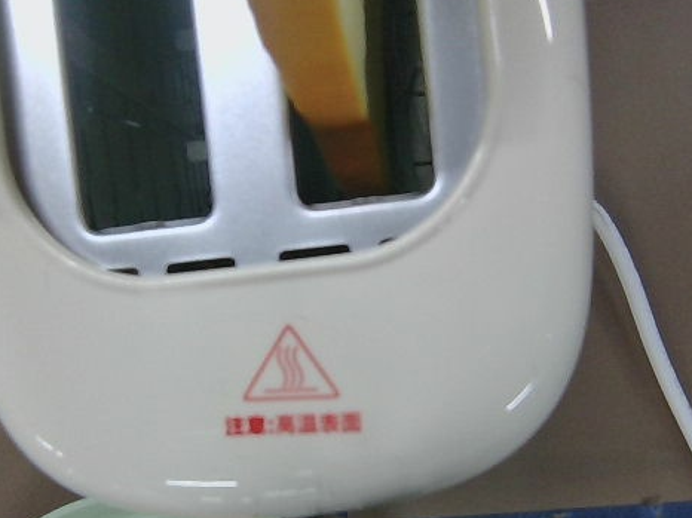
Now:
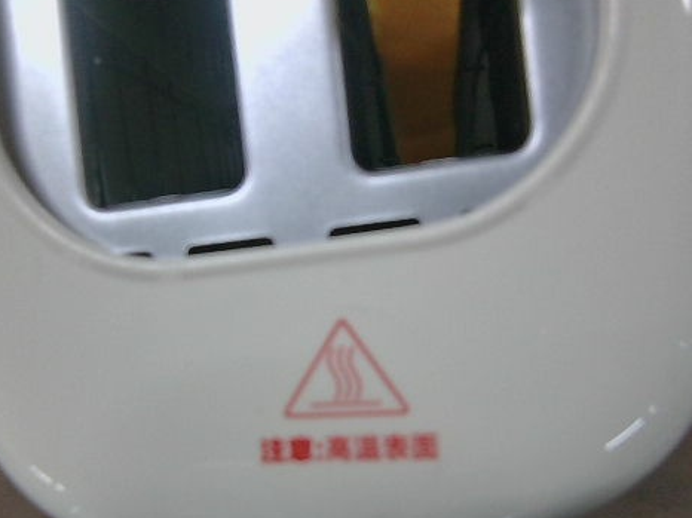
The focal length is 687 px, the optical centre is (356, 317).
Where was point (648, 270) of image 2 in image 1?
[519, 290]
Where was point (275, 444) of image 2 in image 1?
[236, 421]
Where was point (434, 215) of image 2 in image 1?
[360, 244]
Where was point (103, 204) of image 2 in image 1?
[95, 226]
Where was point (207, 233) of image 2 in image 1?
[182, 254]
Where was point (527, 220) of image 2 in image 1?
[430, 250]
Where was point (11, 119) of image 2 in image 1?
[18, 157]
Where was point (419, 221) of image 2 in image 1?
[349, 249]
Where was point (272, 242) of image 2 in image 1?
[234, 263]
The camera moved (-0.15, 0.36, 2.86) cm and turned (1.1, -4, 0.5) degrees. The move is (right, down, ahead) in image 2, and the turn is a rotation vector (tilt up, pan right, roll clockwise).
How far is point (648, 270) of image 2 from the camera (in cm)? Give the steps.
In image 1: (519, 290)
Lens distortion: small
Corrected for the turn = (519, 290) rotated by (-1.1, 4, -0.5) degrees = (570, 301)
Disparity in x = 570 − 648 = -78 px
Pixels from centre = 570 − 356 = 214 px
Depth = (focal length × move right − pixels from centre × move ahead) / disparity = (687 × (-0.15) − 214 × 2.86) / (-78) = (-103.05 − 612.04) / (-78) = -715.09 / (-78) = 9.2 cm
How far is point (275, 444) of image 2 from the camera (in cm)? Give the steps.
In image 1: (236, 421)
Lens distortion: small
Corrected for the turn = (236, 421) rotated by (-1.1, 4, -0.5) degrees = (286, 434)
Disparity in x = 286 − 275 = 11 px
Pixels from centre = 286 − 356 = -70 px
Depth = (focal length × move right − pixels from centre × move ahead) / disparity = (687 × (-0.15) − (-70) × 2.86) / 11 = (-103.05 − (-200.2)) / 11 = 97.15 / 11 = 8.8 cm
